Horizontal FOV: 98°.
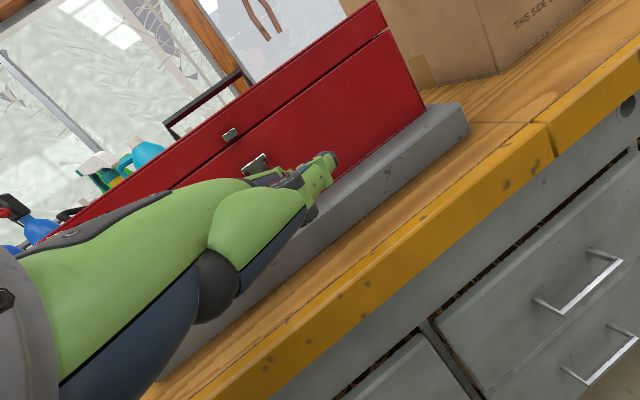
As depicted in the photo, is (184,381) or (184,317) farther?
(184,381)

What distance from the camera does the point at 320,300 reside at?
245mm

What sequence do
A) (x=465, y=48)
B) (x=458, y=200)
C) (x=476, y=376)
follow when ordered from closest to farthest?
(x=458, y=200) → (x=476, y=376) → (x=465, y=48)

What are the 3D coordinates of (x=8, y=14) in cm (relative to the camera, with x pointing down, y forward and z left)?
(-57.8, 86.3, 97.0)

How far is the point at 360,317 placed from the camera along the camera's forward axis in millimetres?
254

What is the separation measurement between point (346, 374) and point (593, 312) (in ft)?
1.28

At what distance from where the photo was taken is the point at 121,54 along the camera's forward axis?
7993 millimetres

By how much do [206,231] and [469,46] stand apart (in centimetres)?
48.0

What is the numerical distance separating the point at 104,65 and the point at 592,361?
9.69 m

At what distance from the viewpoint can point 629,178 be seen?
35.7 centimetres

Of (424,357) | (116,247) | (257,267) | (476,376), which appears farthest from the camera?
(476,376)

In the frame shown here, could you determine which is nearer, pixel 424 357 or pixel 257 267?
pixel 257 267

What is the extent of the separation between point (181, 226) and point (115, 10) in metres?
11.82

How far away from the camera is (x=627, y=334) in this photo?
412 millimetres

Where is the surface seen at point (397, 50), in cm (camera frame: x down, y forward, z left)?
(-16.2, 30.0, -8.4)

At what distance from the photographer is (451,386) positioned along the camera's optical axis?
36.1 centimetres

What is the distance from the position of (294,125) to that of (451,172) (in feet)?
0.55

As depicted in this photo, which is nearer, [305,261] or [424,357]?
[305,261]

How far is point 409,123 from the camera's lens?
0.33 metres

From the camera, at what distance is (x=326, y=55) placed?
0.28 meters

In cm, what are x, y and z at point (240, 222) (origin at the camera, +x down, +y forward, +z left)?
(0.7, 8.7, 2.5)

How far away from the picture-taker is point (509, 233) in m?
0.34

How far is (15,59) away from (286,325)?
31.521 ft
